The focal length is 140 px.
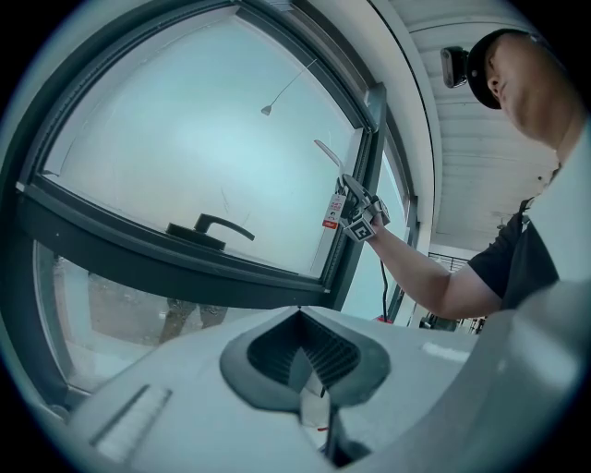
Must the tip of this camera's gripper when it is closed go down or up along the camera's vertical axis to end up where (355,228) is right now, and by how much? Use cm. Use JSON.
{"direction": "up", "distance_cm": 7.8}

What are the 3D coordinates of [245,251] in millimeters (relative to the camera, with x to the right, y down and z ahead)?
(-130, 34, 329)

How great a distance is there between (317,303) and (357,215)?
1.047 ft

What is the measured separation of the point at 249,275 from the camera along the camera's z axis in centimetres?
28.0

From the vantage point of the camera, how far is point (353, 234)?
13.80 inches

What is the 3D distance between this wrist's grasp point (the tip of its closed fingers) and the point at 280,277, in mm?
252

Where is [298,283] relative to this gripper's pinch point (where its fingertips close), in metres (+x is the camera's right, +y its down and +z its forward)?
(-0.006, 0.074, 0.273)

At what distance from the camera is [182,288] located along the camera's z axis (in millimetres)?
200

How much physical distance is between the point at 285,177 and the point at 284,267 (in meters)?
0.267

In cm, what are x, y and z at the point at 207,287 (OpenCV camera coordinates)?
(-17.3, 9.5, 23.0)

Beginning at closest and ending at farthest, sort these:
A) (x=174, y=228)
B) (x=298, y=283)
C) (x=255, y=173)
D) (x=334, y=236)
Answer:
(x=174, y=228) → (x=255, y=173) → (x=298, y=283) → (x=334, y=236)

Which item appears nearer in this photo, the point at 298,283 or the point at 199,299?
the point at 199,299

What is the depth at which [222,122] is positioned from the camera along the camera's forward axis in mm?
244

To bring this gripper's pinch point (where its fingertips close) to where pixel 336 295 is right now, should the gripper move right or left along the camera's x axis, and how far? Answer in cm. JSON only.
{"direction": "right", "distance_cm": 12.6}

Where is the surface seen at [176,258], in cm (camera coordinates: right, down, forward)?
(-20.1, 3.3, 18.7)

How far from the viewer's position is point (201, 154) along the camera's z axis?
235mm

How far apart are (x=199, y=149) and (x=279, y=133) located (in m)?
0.220

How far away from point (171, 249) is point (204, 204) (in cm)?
11.6

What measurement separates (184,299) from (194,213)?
0.560 feet

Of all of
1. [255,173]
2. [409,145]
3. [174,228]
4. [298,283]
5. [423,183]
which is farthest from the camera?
[423,183]

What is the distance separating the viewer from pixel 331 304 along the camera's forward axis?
0.454 meters

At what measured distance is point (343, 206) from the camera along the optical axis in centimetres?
37.1

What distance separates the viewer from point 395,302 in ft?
5.078

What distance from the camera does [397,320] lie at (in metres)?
2.001

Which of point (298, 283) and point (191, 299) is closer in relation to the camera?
point (191, 299)

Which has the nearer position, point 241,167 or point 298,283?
point 241,167

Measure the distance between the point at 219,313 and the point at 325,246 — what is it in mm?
390
